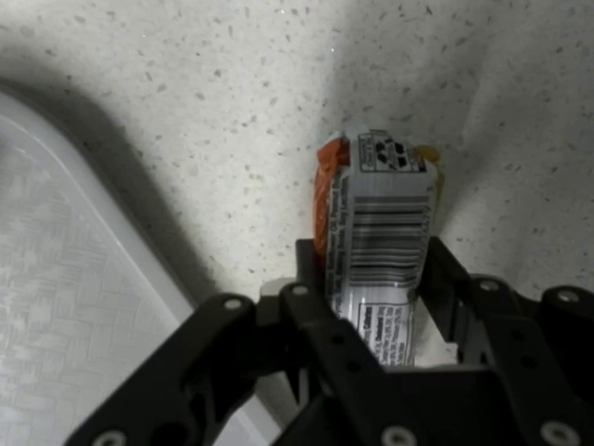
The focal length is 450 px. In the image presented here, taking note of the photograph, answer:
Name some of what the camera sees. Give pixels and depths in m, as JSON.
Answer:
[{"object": "orange bar", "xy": [389, 207], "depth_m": 0.140}]

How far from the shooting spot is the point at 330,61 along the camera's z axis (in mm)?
170

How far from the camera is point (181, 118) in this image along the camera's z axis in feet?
0.556

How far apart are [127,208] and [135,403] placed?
0.094 meters

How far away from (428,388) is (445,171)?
0.398 ft

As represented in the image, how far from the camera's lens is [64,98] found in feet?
0.528

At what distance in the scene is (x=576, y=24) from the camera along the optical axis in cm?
17.8

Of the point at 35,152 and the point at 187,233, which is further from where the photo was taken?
the point at 187,233

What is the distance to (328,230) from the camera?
14.6cm

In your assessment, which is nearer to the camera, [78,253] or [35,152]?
[35,152]

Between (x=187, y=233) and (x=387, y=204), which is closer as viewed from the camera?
(x=387, y=204)

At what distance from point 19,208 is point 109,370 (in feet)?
0.262

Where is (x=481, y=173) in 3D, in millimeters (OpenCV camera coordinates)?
(79, -21, 195)

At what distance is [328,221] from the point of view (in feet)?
0.478

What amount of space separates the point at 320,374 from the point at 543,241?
163 mm

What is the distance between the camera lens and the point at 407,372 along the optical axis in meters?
0.094

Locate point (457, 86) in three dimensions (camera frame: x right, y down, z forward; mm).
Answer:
(64, -54, 180)

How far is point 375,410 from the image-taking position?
75mm
